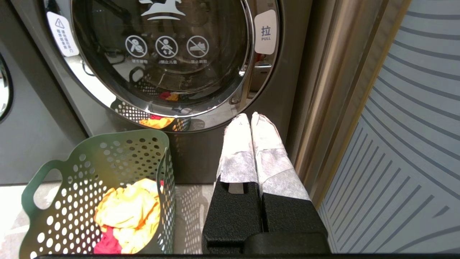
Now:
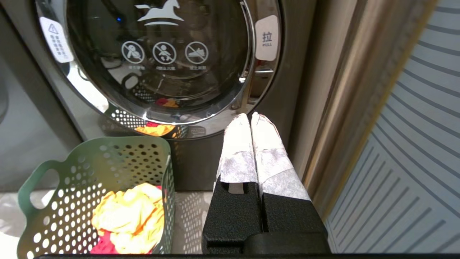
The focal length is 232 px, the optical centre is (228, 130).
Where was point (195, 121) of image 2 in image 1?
[196, 114]
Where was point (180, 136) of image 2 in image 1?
[180, 129]
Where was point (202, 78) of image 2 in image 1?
[203, 72]
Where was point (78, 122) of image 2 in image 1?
[81, 117]
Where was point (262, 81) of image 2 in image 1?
[260, 76]
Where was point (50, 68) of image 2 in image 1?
[56, 63]
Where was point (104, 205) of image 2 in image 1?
[105, 201]
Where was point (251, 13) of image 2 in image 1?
[250, 7]
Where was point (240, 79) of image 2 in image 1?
[240, 72]
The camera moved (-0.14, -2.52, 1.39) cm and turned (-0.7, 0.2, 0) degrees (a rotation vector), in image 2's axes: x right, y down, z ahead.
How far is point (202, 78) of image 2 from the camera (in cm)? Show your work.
Same point in image 1: (203, 72)
Lens distortion: small
Corrected for the turn = (203, 72) rotated by (0.7, -0.2, 0) degrees = (202, 69)
Disparity in y = 69 - 78 = -9 px, too small to triangulate
Depth ≈ 55.4 cm
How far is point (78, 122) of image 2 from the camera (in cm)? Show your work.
Same point in image 1: (81, 117)
Lens distortion: small
Corrected for the turn = (81, 117) rotated by (0.7, -0.2, 0) degrees = (80, 114)
Disparity in y = 114 - 122 = -8 px, too small to triangulate
Depth ≈ 66.8 cm
